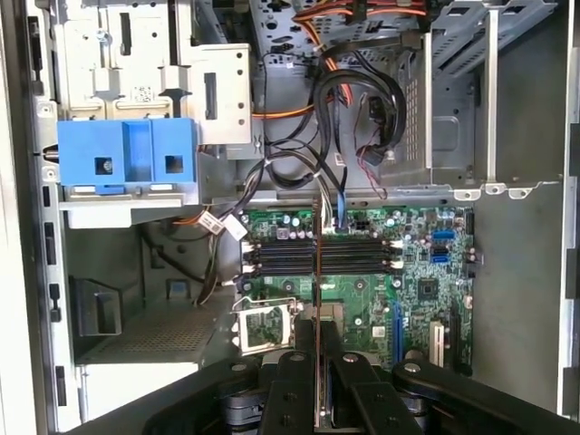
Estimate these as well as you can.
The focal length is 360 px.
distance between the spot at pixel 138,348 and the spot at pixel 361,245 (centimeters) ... 22
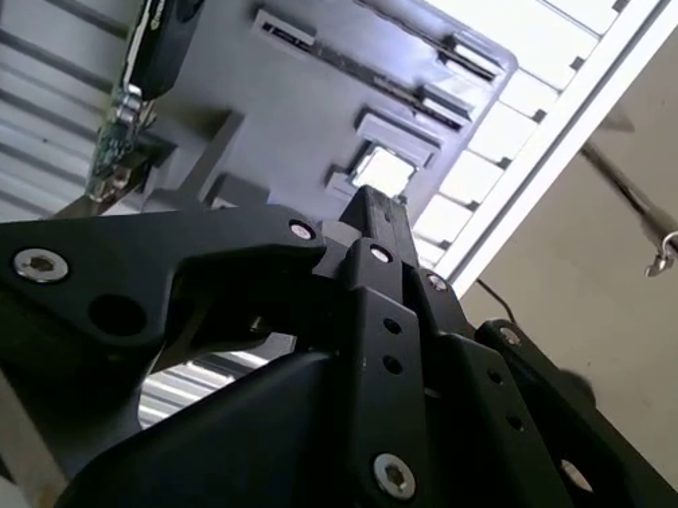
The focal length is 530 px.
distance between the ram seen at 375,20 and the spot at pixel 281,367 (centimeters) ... 28
